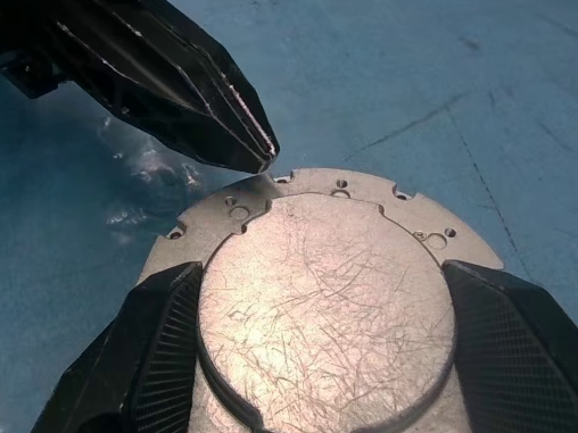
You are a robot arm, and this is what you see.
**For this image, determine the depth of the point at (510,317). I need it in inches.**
3.1 in

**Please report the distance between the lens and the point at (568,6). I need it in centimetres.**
27.1 cm

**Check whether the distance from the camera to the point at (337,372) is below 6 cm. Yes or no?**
no

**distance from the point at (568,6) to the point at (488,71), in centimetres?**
9.3 cm

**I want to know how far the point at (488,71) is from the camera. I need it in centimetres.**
22.8 cm

